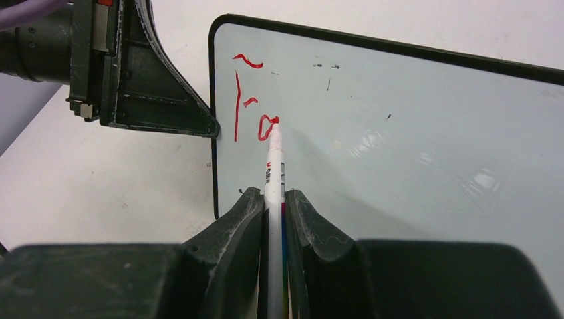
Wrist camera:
The depth at the spot at pixel x=184, y=200 is 36 cm.
The direct distance between the spot at pixel x=184, y=200 and the whiteboard at x=433, y=100 works out to 30 cm.
Looking through the camera, the whiteboard at x=433, y=100 is about 15 cm away.
Of the spot at pixel x=453, y=68 and the spot at pixel x=253, y=155, the lower depth value goes to the spot at pixel x=453, y=68.
In the real scene, the spot at pixel x=462, y=187 and the spot at pixel x=453, y=68 are separated by 7 cm, point to point.
In the depth comparison of the spot at pixel x=246, y=155 and the spot at pixel x=75, y=187, the closer one is the spot at pixel x=246, y=155.
The z-distance from the camera to the spot at pixel x=13, y=68 is 19 cm.
